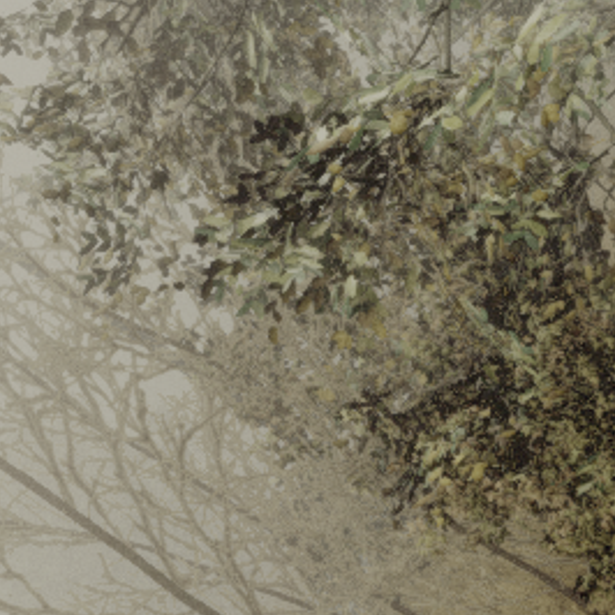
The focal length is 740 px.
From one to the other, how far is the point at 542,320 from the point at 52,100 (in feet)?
13.6

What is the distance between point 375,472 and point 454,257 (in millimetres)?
2206

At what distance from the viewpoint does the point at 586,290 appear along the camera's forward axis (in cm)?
679

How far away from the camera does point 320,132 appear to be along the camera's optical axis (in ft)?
12.8

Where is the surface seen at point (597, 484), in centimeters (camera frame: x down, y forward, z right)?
(142, 587, 224)

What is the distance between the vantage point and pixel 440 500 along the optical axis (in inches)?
224

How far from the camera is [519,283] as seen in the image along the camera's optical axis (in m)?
7.05

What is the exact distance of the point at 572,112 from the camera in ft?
24.4

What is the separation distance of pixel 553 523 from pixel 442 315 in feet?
6.64

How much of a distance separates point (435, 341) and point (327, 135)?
11.4 feet

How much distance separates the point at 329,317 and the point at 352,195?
9.97ft

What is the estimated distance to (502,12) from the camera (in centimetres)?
1057

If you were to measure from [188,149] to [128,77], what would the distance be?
709 millimetres

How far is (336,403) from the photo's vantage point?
7.93 meters

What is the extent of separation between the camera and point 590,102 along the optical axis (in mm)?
7141

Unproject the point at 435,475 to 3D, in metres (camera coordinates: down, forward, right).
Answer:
(1.28, 5.48, 0.93)
